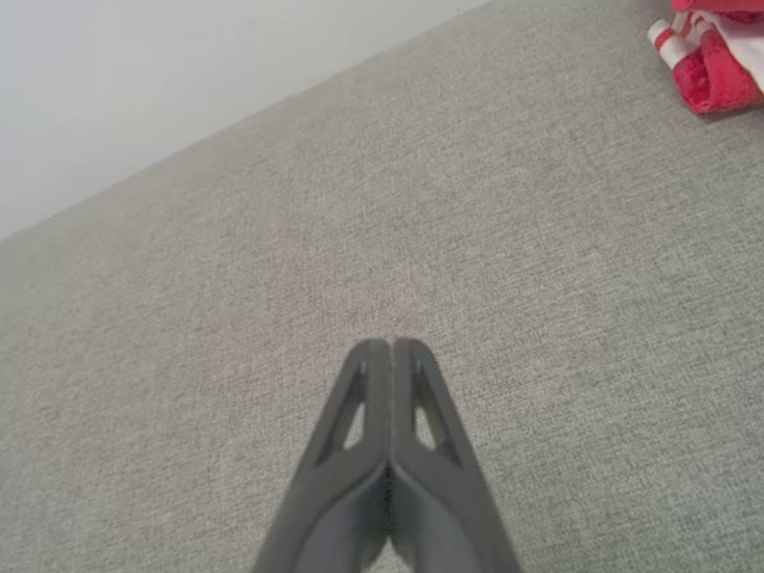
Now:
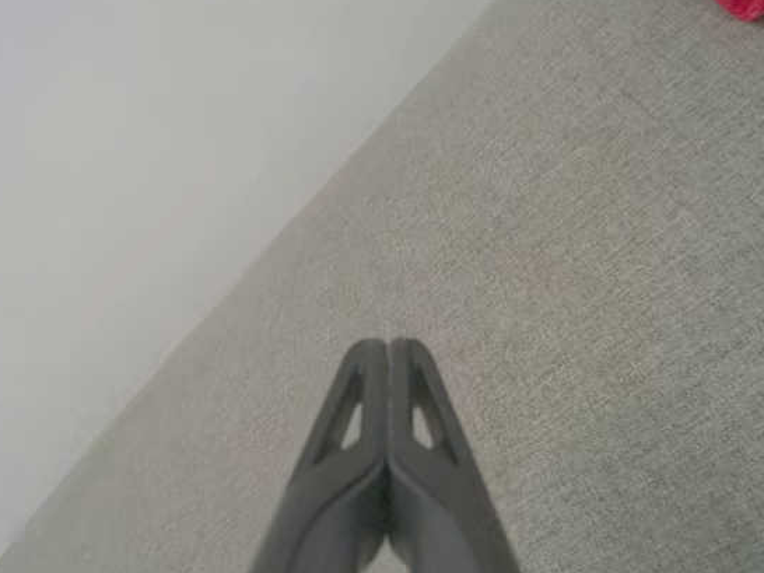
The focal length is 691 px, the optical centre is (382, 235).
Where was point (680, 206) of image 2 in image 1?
[593, 248]
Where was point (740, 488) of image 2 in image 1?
[577, 499]
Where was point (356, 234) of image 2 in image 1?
[269, 175]
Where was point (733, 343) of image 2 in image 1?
[606, 377]
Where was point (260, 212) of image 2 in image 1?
[160, 122]
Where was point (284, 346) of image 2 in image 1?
[161, 259]
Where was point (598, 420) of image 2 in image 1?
[466, 410]
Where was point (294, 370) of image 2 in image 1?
[166, 284]
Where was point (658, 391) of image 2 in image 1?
[528, 399]
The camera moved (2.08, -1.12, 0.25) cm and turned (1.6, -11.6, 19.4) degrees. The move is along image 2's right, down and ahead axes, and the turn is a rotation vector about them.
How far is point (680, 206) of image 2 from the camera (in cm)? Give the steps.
Match in image 1: (593, 248)
Lens distortion: small
Corrected for the turn = (593, 248) rotated by (-1.6, 11.6, -19.4) degrees = (750, 167)
Parallax in x = 750 - 680 = 70 px
Pixels from centre = 750 - 382 = 368 px
Depth = (focal length * move right - pixels from centre * move ahead) / parallax = (691 * 2.08 - 368 * 0.25) / 70 = (1437.28 - 92) / 70 = 1345.28 / 70 = 19.2 cm
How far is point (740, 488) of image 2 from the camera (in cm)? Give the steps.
Match in image 1: (577, 499)
Lens distortion: small
Corrected for the turn = (577, 499) rotated by (-1.6, 11.6, -19.4) degrees = (832, 434)
Parallax in x = 832 - 740 = 92 px
Pixels from centre = 832 - 382 = 450 px
Depth = (focal length * move right - pixels from centre * move ahead) / parallax = (691 * 2.08 - 450 * 0.25) / 92 = (1437.28 - 112.5) / 92 = 1324.78 / 92 = 14.4 cm
